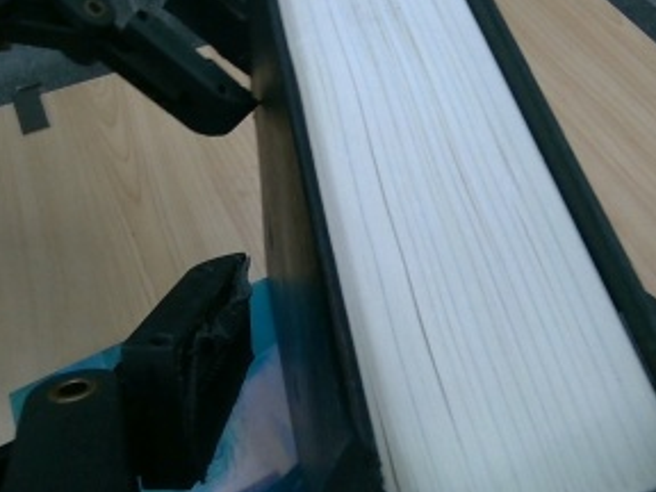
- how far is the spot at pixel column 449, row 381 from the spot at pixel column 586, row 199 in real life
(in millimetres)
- approx. 48 millimetres
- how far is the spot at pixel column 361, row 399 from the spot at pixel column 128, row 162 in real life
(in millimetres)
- approx. 364 millimetres
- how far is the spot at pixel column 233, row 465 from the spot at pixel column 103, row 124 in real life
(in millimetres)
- approx. 290 millimetres
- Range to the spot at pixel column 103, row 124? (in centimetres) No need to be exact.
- approx. 40 centimetres
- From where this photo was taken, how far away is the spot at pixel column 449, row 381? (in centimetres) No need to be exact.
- approx. 6 centimetres
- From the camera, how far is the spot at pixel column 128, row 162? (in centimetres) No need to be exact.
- approx. 38 centimetres
